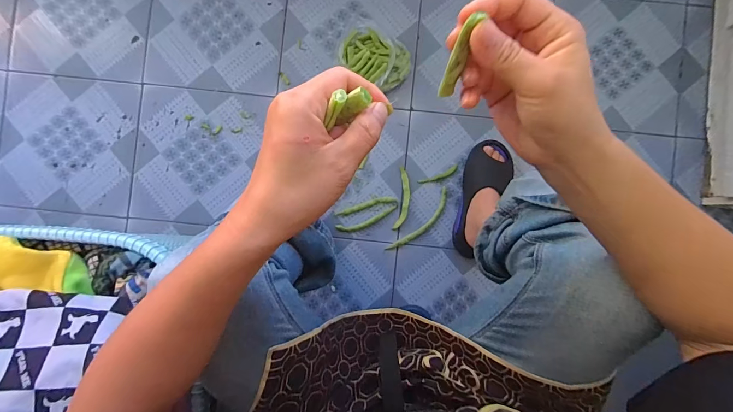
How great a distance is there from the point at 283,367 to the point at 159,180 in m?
0.589

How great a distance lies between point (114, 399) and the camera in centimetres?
23.8

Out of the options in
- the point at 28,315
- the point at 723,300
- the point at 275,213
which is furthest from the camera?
the point at 28,315

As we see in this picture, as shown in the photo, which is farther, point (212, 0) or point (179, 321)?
point (212, 0)

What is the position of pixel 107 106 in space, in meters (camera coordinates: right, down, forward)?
(-0.570, -0.219, 0.763)

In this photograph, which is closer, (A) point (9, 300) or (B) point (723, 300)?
(B) point (723, 300)

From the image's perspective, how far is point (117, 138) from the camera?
0.765m

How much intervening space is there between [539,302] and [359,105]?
283 millimetres

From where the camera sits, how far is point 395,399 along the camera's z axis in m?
0.405

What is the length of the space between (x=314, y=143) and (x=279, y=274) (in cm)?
21.3

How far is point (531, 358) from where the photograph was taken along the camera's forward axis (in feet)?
1.223

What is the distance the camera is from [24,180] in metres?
0.756

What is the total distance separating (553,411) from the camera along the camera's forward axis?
1.266ft

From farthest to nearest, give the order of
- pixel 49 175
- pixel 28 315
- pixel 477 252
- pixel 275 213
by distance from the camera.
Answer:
1. pixel 49 175
2. pixel 477 252
3. pixel 28 315
4. pixel 275 213

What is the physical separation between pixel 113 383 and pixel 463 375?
1.177 feet

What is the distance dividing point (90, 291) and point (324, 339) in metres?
0.279

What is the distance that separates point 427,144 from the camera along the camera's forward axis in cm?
77.5

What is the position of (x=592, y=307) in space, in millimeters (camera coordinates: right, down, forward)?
(206, 92, 314)

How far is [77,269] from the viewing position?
40.2 cm

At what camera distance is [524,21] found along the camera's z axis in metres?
0.221

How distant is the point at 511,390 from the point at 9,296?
557mm

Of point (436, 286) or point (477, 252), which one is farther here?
point (436, 286)

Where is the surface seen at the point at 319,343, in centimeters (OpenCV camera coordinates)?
(-5.6, 16.4, 41.2)
